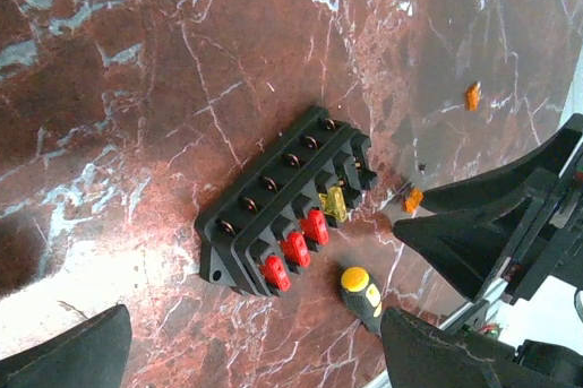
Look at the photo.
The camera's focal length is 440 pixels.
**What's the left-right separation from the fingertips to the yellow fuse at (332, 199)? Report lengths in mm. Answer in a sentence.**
The horizontal offset in the image from the tool tip to the yellow fuse at (332, 199) is 41 millimetres right.

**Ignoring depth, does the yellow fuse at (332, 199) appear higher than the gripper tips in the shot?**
Yes.

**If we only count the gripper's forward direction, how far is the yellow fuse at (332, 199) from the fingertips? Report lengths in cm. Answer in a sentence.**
The along-axis distance from the fingertips to the yellow fuse at (332, 199) works out to 7 centimetres.

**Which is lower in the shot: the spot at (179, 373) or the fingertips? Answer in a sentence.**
The spot at (179, 373) is lower in the shot.

